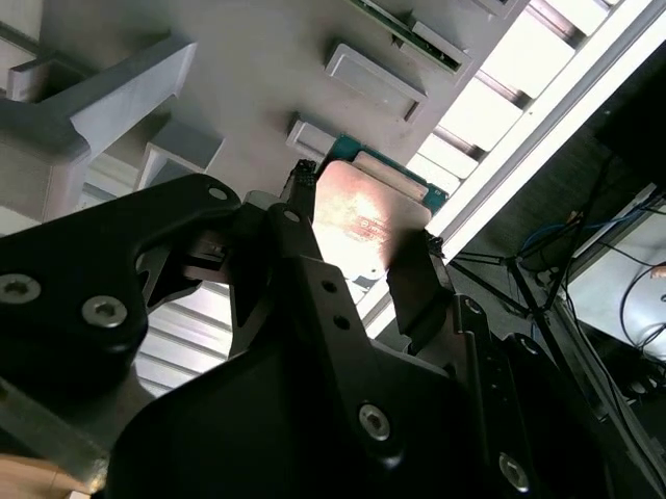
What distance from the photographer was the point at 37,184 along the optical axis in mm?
120

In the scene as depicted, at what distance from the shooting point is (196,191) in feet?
0.34

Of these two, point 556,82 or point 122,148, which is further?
point 122,148

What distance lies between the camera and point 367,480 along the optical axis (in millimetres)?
55

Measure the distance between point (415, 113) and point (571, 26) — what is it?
0.10m

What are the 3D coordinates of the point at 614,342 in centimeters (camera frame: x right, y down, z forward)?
(105.7, 35.5, 152.4)

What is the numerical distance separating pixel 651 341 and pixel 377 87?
1.64m

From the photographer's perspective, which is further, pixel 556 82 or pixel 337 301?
pixel 556 82

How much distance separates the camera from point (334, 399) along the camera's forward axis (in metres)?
0.06

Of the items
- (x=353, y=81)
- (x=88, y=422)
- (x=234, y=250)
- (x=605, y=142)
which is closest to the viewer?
(x=88, y=422)

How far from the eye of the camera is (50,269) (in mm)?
66

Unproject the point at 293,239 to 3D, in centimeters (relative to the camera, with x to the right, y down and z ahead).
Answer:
(-0.9, -0.2, 10.0)

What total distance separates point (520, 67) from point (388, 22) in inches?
3.49

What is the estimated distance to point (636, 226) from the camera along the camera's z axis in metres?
1.11

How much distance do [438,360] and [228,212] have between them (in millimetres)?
65

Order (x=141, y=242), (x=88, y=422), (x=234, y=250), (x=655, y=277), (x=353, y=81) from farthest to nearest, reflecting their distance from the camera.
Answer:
(x=655, y=277) → (x=353, y=81) → (x=234, y=250) → (x=141, y=242) → (x=88, y=422)

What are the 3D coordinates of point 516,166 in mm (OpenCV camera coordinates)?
(122, -53, 271)

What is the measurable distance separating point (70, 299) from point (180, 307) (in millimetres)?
310

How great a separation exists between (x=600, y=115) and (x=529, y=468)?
4.152ft

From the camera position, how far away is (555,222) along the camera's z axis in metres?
1.28

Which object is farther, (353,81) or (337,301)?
(353,81)

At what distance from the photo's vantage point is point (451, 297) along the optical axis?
0.12m

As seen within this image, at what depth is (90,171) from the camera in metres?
0.28
